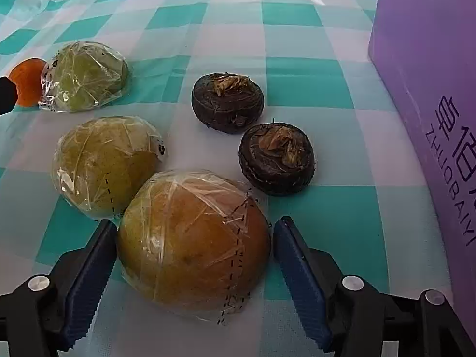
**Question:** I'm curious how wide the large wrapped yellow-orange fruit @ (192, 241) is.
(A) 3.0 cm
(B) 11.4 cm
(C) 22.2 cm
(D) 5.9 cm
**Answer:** D

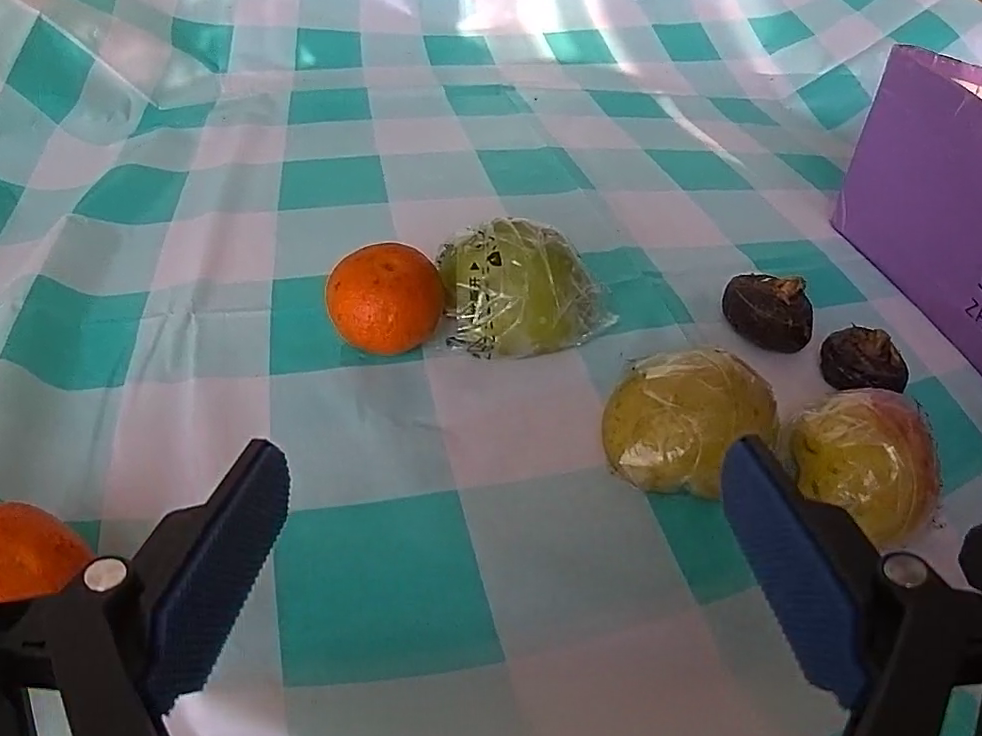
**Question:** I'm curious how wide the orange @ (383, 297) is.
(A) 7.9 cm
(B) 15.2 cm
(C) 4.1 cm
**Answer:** C

